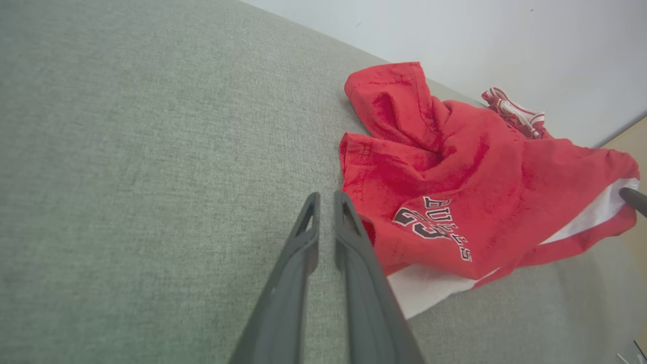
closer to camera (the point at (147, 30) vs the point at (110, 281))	The point at (110, 281)
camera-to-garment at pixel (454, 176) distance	18.7 cm
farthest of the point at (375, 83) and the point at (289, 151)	The point at (375, 83)
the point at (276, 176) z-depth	16.0 cm
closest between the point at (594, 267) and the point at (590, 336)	The point at (590, 336)
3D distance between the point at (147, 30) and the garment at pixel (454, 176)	27.1 cm
